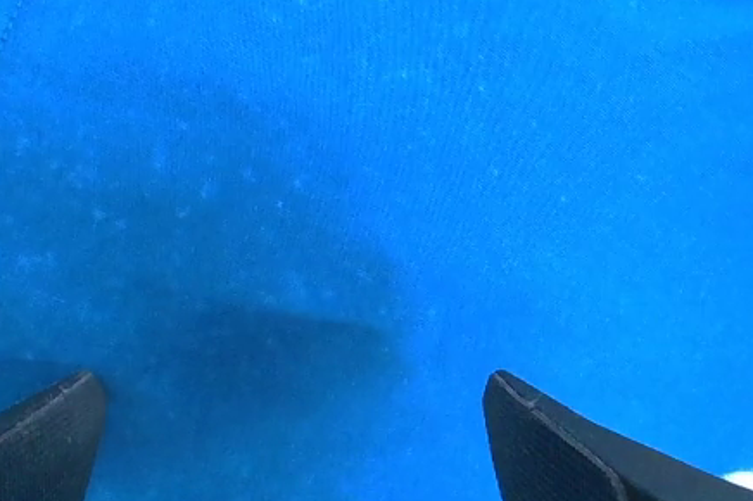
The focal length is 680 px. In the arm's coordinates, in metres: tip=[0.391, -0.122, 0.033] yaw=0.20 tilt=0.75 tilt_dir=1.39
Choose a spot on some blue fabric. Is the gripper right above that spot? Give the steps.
Blue fabric: at (296, 158)
Where the gripper would land: (270, 370)
Error right in the image ≈ 0.006 m
Error up in the image ≈ 0.050 m
Image right, in the arm's axes = (cos(yaw), sin(yaw)) = (cos(0.20), sin(0.20)) = (0.980, 0.199)
Image up, in the arm's axes = (-sin(yaw), cos(yaw)) = (-0.199, 0.980)
Move = error right × image right + error up × image up = 0.006 × (0.980, 0.199) + 0.050 × (-0.199, 0.980) = (-0.004, 0.050) m
Goal = tip + move = (0.391, -0.122) + (-0.004, 0.050) = (0.387, -0.072) m
Length of the move = √((-0.004)² + 0.050²) = 0.050 m
Lined up (within 0.02 m)? 0.050 ≥ 0.02, so no
